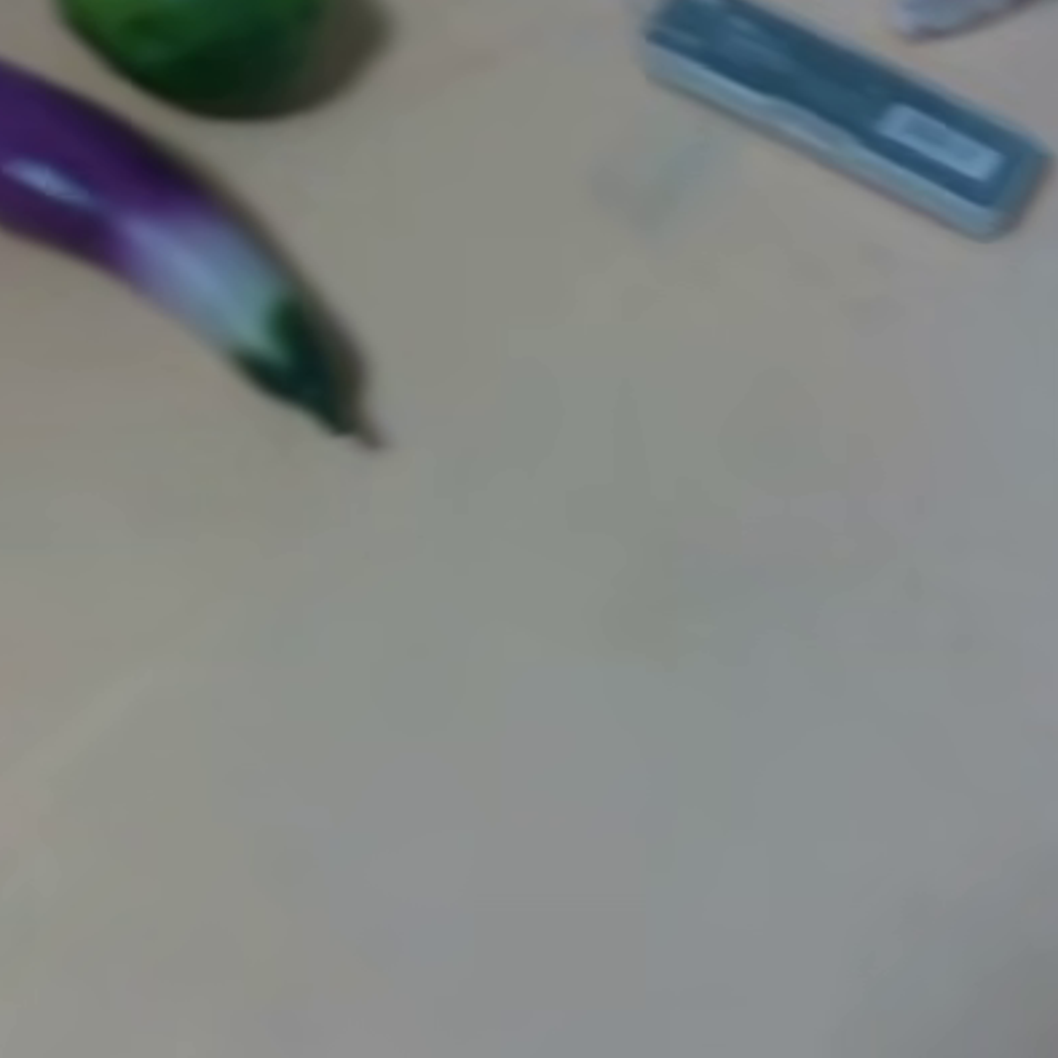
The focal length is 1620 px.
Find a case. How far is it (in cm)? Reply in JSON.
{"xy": [847, 111], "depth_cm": 48.4}
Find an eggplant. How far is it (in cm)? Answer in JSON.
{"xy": [103, 207], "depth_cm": 47.1}
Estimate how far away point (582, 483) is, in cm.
47.1
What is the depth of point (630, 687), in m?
0.452
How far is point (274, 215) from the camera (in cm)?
50.5
